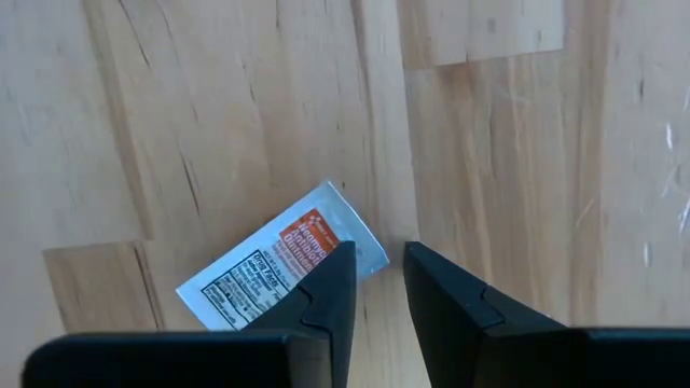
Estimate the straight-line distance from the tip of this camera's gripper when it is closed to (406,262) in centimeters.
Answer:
1.1

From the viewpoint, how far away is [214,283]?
0.107 m

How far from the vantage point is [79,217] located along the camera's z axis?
0.108m

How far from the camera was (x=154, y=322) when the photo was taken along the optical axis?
11.3 cm

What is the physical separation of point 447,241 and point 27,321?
14.1 cm

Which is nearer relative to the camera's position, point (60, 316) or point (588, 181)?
point (588, 181)

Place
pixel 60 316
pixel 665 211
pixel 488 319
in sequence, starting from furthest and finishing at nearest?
pixel 60 316 → pixel 665 211 → pixel 488 319

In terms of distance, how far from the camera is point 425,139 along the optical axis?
9.3 centimetres

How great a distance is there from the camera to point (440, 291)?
7.4cm

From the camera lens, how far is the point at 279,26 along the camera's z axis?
91 mm

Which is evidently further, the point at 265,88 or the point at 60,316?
the point at 60,316

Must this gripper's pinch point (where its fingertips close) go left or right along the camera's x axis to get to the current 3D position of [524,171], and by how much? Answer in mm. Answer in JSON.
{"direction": "right", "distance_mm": 35}

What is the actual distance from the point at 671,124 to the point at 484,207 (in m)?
0.049

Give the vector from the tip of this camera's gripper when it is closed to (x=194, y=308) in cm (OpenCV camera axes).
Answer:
(-5.9, 1.7, 0.0)

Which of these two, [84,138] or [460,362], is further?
[84,138]

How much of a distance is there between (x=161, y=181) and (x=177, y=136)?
1.5 centimetres

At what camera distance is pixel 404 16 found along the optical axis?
88 millimetres

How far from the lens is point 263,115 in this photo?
0.096 m

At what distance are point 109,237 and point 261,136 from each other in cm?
6.0

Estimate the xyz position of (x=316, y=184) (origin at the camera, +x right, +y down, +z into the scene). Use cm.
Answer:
(-0.9, -0.3, 9.8)

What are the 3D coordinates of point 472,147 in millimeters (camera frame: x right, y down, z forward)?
(32, -13, 92)

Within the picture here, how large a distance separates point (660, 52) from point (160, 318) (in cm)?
15.7

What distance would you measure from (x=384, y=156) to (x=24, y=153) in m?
0.109

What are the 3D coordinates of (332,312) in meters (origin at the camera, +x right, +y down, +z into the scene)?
(-0.003, 0.021, 0.064)

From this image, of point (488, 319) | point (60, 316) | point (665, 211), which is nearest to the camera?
point (488, 319)

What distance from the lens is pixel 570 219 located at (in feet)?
0.305

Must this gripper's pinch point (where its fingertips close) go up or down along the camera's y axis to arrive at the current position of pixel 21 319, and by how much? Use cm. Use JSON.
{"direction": "down", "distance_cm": 2.4}
